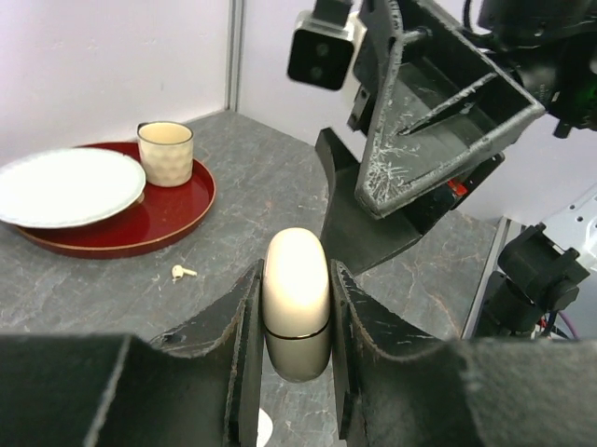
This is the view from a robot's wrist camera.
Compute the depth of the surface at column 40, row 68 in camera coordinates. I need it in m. 0.582
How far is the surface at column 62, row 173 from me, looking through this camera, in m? 0.570
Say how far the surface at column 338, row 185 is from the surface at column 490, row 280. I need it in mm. 460
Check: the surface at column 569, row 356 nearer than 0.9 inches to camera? No.
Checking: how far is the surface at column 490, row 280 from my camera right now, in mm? 579
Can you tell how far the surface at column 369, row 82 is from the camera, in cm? 21.2
